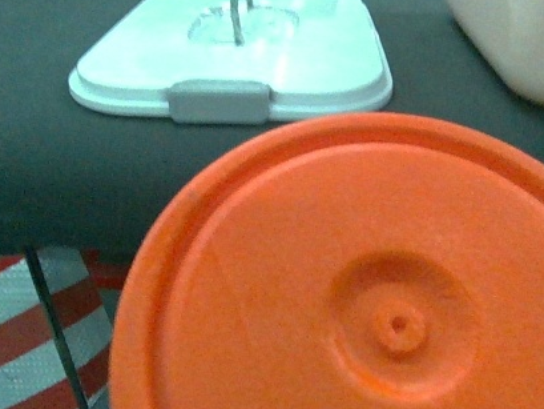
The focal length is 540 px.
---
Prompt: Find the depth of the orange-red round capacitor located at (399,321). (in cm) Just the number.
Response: 7.3

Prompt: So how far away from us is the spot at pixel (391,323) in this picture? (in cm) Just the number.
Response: 7.3

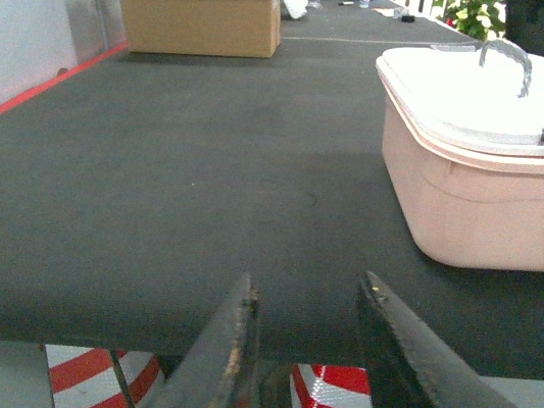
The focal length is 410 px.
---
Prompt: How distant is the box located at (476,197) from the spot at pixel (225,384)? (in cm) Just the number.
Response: 35.6

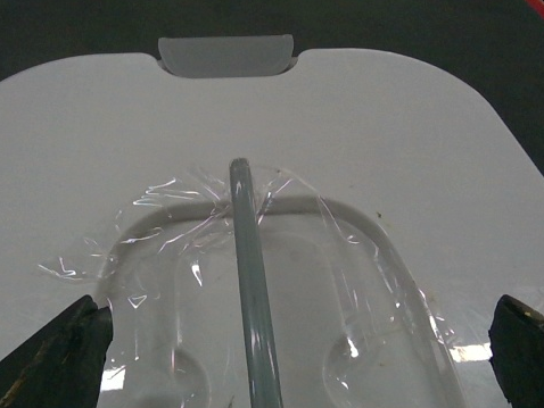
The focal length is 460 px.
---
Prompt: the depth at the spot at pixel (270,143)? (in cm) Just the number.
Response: 18.3

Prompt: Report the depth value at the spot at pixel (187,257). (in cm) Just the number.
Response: 14.6

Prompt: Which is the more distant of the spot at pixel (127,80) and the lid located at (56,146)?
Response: spot at pixel (127,80)

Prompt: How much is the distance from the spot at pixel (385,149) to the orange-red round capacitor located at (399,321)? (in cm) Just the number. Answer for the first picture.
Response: 2.4

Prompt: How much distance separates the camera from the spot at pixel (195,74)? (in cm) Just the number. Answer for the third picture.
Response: 20.9

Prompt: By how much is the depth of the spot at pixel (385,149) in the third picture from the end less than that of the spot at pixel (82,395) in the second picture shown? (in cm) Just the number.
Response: 78.0

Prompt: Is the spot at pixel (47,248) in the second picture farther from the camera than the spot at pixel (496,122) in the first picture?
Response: yes

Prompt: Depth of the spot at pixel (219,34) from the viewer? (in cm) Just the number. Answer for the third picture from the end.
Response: 47.6

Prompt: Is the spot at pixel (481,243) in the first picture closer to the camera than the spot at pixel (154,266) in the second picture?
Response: yes

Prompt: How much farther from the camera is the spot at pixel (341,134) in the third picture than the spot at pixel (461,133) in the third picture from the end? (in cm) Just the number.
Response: 12.1

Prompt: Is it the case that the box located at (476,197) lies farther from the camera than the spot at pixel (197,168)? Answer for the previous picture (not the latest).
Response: no

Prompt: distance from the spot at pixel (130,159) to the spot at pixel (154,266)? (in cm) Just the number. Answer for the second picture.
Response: 27.1

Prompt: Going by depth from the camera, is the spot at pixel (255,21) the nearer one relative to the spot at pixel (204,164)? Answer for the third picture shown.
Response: no

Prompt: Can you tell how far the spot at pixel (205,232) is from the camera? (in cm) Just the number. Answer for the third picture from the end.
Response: 7.3

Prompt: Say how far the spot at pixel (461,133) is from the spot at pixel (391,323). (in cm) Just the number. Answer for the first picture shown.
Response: 2.7

